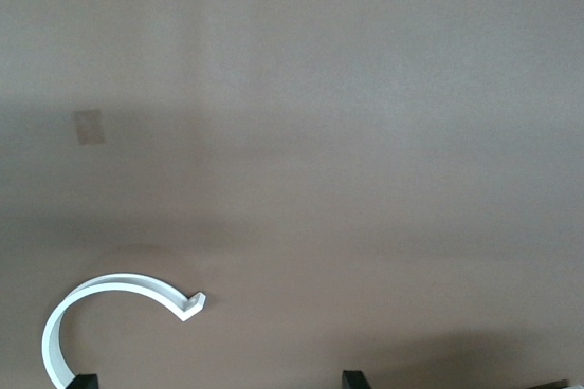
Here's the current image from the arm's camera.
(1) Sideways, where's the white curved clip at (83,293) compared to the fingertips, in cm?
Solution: 15.0 to the left
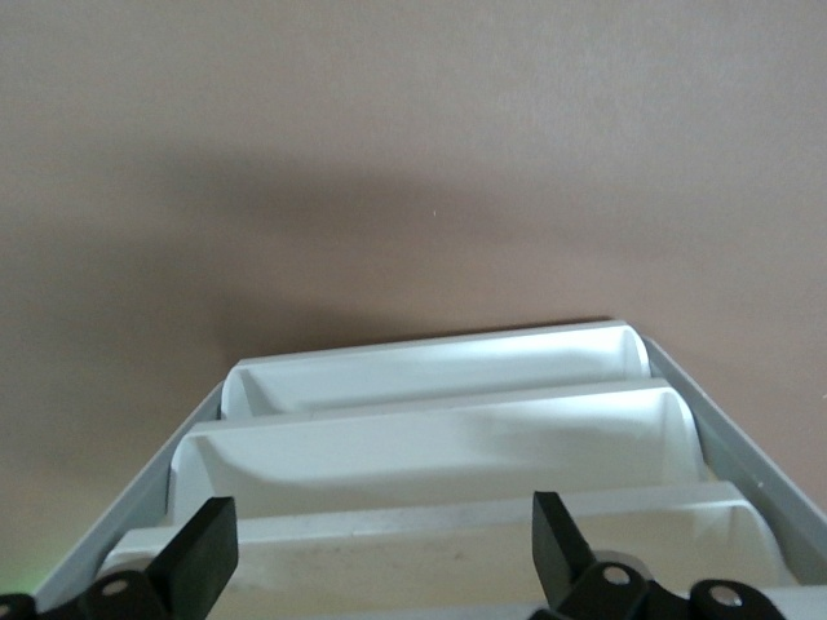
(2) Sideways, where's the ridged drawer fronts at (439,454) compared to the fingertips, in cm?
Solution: 2.2 to the right
